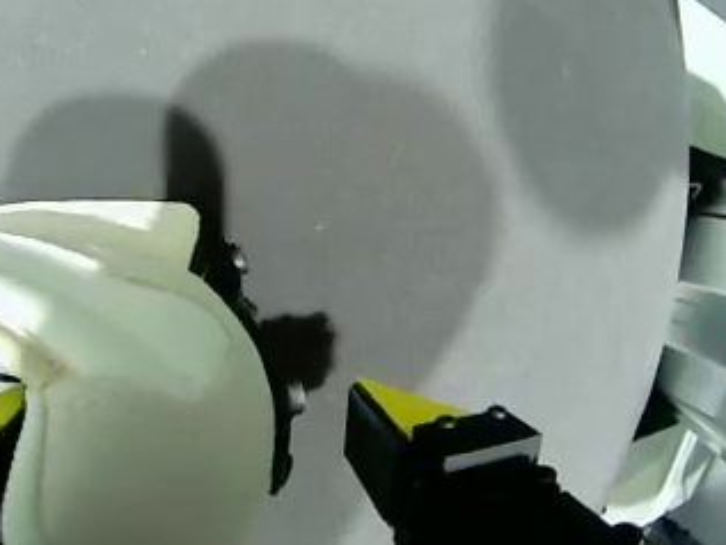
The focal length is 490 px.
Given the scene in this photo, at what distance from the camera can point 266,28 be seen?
0.142 meters

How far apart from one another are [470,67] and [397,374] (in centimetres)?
11.7

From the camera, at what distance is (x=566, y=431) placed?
22.4 centimetres

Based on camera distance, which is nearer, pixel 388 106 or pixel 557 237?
pixel 388 106

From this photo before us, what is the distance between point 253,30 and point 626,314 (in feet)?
0.702

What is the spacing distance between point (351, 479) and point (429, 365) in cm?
5.6

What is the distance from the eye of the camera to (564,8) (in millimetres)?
178

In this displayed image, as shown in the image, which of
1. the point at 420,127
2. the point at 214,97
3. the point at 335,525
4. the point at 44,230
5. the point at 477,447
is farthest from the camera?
the point at 335,525

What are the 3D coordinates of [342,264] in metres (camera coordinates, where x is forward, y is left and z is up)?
(0.166, 0.007, 0.003)

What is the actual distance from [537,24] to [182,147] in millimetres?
150

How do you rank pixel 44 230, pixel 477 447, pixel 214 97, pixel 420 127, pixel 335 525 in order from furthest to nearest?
pixel 335 525
pixel 420 127
pixel 214 97
pixel 44 230
pixel 477 447

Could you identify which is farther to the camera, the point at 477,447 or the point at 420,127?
the point at 420,127

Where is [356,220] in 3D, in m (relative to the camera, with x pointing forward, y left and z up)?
(0.165, 0.002, 0.017)

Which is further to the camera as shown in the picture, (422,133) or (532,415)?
(532,415)

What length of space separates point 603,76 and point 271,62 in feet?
0.497

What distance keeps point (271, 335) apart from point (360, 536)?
11.1 cm

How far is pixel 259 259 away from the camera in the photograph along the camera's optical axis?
0.515ft

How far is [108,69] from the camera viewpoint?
0.421 feet

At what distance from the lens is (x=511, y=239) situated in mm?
187

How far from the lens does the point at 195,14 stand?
0.438 ft

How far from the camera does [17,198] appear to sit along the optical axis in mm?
127

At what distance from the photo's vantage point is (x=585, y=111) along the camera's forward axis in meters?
0.189

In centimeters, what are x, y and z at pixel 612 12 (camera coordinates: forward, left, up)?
(18.7, -13.0, 11.3)
